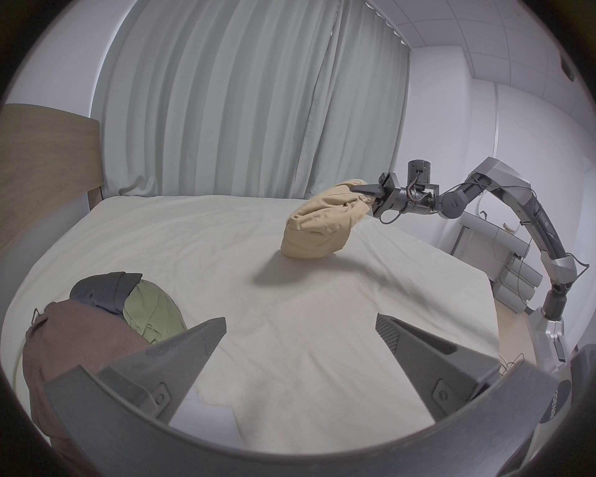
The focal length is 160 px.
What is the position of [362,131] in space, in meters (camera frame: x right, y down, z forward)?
(0.639, -1.071, 1.355)

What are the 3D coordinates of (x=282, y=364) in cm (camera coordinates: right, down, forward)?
(-2.2, 17.9, 19.4)

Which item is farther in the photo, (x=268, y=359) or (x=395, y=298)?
(x=395, y=298)

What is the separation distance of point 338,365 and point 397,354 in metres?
0.188

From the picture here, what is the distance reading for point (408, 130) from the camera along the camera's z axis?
155.0 cm

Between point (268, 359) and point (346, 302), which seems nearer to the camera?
point (268, 359)

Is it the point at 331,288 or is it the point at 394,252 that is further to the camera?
the point at 394,252

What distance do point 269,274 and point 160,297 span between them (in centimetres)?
23.0

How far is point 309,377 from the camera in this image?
0.594 ft

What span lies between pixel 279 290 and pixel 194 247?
0.272 metres

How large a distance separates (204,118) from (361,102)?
4.571ft

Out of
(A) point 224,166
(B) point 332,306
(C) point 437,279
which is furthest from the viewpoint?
(A) point 224,166

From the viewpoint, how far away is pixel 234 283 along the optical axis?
1.059 feet

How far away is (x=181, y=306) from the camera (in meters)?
0.235

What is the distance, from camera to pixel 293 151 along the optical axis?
119.7 centimetres

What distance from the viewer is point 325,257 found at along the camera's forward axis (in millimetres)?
496

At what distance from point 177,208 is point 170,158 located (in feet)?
1.391

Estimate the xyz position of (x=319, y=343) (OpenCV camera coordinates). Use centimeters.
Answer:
(3.5, 17.2, 23.5)

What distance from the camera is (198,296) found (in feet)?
0.869

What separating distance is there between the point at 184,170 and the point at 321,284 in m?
1.064

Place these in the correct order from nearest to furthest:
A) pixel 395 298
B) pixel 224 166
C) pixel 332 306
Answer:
1. pixel 332 306
2. pixel 395 298
3. pixel 224 166

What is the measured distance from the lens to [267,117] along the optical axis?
3.061ft

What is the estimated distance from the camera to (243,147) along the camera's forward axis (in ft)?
3.191
